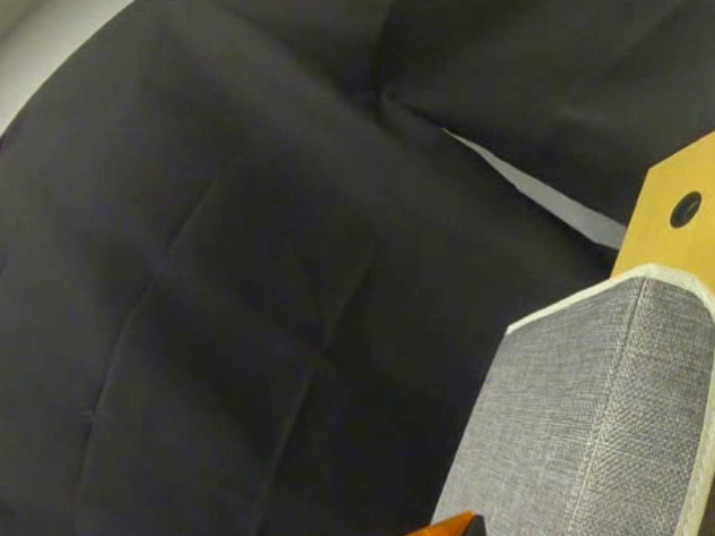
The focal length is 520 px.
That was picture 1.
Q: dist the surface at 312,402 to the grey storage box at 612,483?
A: ~33.4 inches
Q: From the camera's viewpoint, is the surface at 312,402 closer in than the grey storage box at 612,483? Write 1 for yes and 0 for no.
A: 0
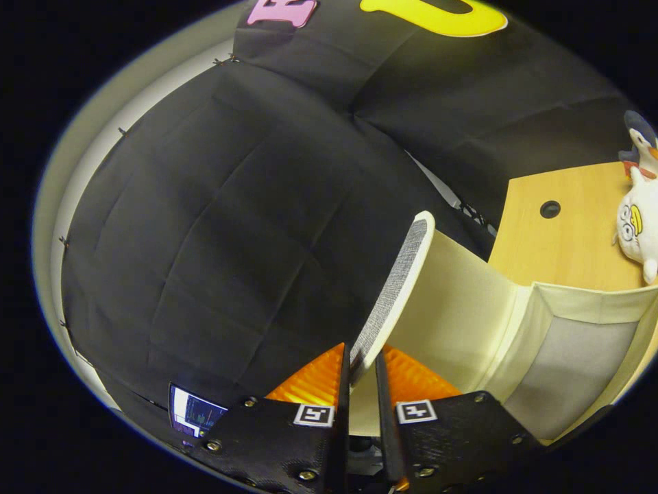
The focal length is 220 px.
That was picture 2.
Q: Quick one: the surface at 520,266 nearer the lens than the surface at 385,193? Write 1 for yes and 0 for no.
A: 1
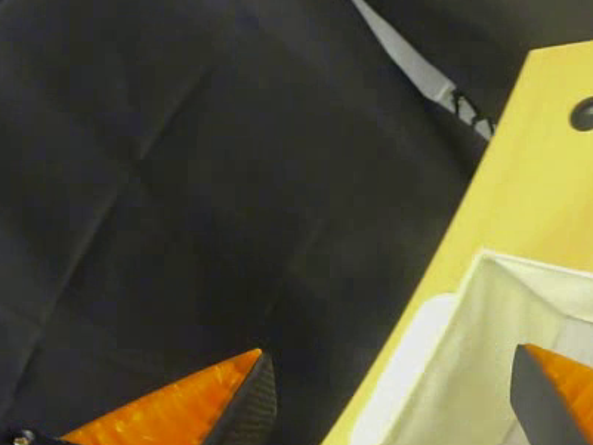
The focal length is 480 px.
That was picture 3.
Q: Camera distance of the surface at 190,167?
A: ~33.0 inches
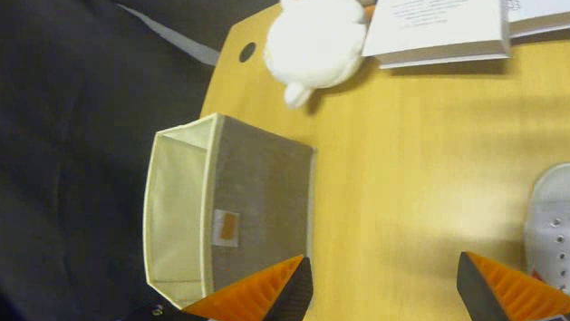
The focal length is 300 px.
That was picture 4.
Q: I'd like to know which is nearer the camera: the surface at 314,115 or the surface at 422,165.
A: The surface at 422,165
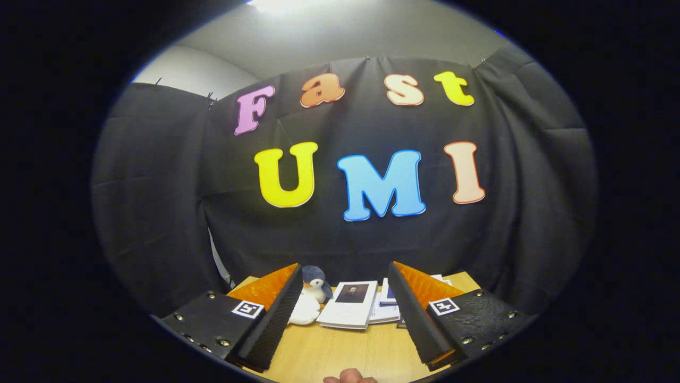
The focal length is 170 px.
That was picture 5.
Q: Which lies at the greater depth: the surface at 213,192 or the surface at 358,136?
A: The surface at 213,192
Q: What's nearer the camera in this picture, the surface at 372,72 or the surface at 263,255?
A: The surface at 372,72
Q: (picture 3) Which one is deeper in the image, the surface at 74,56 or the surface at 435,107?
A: The surface at 435,107
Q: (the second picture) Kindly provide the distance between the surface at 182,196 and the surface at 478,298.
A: ~32.6 inches
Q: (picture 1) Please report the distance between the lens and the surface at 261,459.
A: ~37.1 inches
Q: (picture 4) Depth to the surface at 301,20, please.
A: ~14.2 inches
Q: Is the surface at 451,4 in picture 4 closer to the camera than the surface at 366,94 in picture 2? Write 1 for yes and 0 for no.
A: 1
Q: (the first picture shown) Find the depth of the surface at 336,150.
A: ~42.8 inches
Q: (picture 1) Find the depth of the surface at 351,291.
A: ~40.5 inches
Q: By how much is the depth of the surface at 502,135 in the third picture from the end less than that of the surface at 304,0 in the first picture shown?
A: 13.4 inches
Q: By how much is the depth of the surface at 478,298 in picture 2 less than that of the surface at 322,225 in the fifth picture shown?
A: 23.0 inches
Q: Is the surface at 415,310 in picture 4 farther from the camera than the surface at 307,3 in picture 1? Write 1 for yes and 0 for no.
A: 0
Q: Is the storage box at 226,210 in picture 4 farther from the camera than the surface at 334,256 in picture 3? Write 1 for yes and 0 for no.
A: 0
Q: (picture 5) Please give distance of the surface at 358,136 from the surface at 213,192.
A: ~38.0 inches
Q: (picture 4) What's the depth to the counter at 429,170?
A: ~12.0 inches
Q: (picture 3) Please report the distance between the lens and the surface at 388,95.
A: ~36.9 inches
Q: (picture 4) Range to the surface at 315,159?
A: ~17.1 inches
